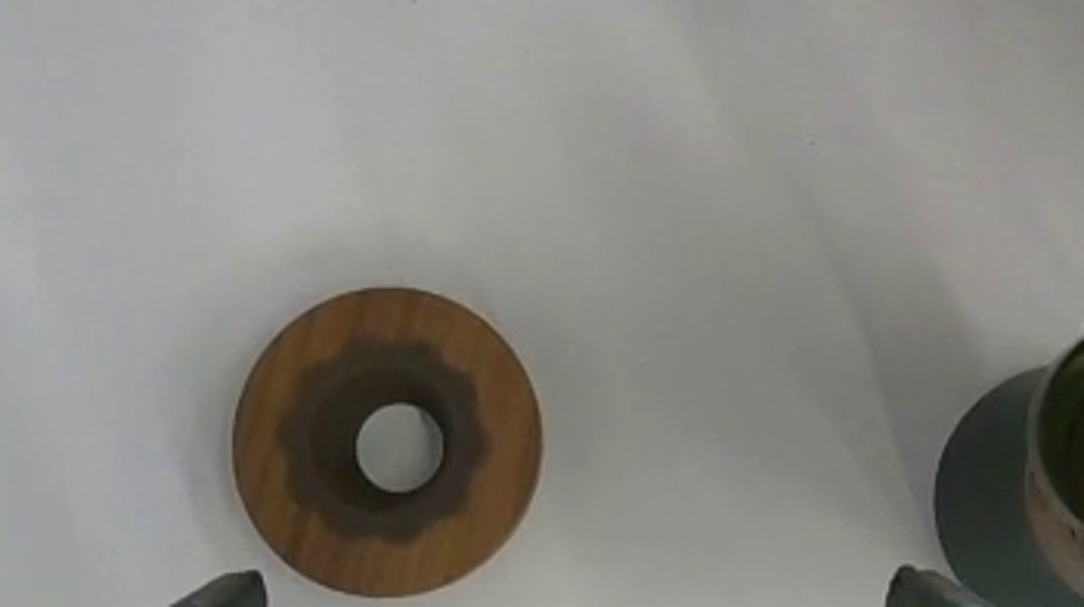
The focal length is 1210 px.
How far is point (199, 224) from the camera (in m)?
0.424
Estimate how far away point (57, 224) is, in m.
0.427
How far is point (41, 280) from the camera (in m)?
0.425
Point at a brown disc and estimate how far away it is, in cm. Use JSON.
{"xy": [382, 348], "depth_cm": 38.9}
